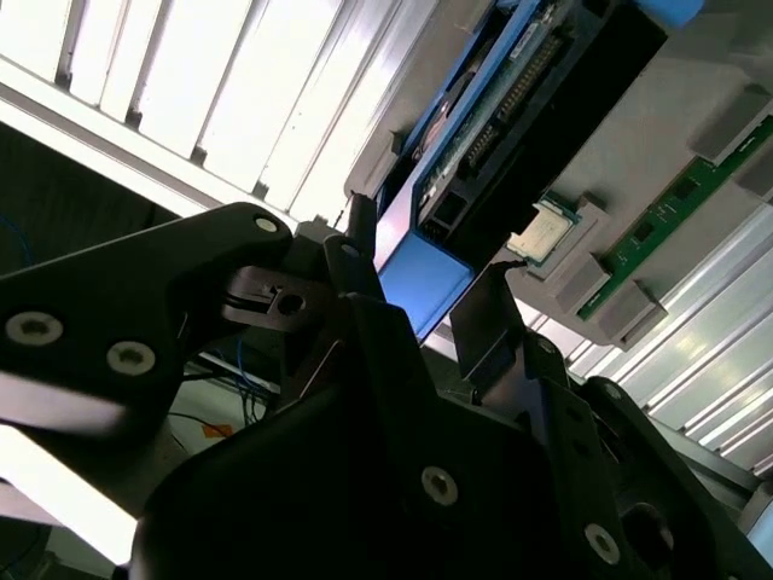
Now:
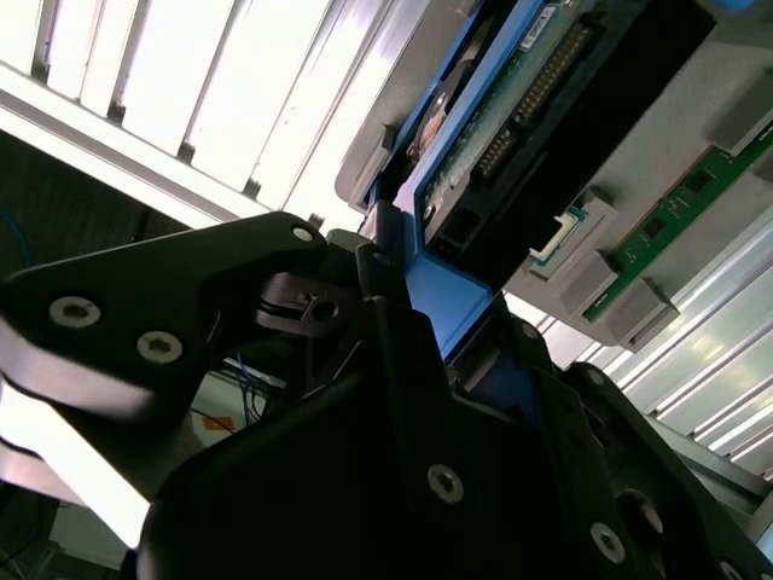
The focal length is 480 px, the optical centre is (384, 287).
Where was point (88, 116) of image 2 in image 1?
[107, 121]
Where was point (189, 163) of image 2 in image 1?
[201, 166]
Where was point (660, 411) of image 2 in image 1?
[651, 406]
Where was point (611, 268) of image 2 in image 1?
[604, 270]
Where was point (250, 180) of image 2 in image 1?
[259, 182]
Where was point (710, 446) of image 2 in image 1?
[701, 441]
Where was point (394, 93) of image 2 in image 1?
[400, 103]
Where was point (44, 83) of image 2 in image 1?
[66, 91]
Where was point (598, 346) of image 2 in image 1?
[589, 343]
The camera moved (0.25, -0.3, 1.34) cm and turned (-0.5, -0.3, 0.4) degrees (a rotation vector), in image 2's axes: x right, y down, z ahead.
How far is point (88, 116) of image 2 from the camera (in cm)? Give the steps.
In image 1: (107, 121)
Lens distortion: small
With the camera's turn undone = (107, 121) rotated by (0.5, 0.3, -0.4) degrees = (108, 119)
Disparity in x = 108 − 88 = 20 px
Pixels from centre = 108 − 384 = -276 px
Depth = (focal length × move right − pixels from centre × move ahead) ÷ disparity = (480 × 0.25 − (-276) × 1.34) ÷ 20 = (120 − (-369.84)) ÷ 20 = 489.84 ÷ 20 = 24.5 cm
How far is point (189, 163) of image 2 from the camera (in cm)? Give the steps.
In image 1: (201, 166)
Lens distortion: small
With the camera's turn undone = (201, 166) rotated by (0.5, 0.3, -0.4) degrees = (203, 163)
Disparity in x = 203 − 189 = 14 px
Pixels from centre = 203 − 384 = -181 px
Depth = (focal length × move right − pixels from centre × move ahead) ÷ disparity = (480 × 0.25 − (-181) × 1.34) ÷ 14 = (120 − (-242.54)) ÷ 14 = 362.54 ÷ 14 = 25.9 cm
